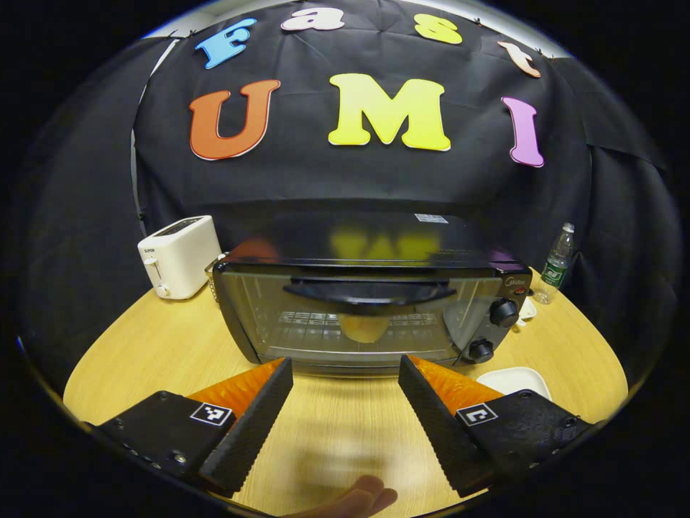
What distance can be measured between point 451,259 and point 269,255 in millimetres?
167

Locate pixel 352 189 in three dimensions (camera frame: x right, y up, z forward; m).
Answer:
(0.018, 0.195, 0.545)

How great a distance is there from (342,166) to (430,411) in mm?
562

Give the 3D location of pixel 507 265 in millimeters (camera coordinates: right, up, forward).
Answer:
(160, -6, 185)

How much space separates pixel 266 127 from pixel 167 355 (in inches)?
24.28

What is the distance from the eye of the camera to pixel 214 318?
37.0 cm

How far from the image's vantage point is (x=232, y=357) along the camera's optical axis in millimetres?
292

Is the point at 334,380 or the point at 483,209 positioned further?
the point at 483,209

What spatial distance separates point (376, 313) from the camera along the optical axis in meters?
0.18

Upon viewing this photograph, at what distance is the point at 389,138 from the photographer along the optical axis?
497 mm

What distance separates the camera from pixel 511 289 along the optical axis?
183mm

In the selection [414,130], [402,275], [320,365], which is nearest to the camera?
[402,275]

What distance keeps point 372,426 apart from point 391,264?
216 millimetres

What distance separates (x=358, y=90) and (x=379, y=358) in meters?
0.67

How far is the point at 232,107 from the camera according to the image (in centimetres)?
45.3

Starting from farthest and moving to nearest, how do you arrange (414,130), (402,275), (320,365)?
(414,130) > (320,365) > (402,275)

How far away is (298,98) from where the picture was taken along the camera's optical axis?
45.3 centimetres

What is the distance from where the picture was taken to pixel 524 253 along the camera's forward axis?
598mm

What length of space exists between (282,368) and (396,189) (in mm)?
529

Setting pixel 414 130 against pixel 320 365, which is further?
pixel 414 130

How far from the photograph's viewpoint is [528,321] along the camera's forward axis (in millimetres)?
335

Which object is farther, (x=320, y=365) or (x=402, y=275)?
(x=320, y=365)

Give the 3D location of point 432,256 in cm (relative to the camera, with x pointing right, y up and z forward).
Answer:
(8.0, 0.3, 20.1)
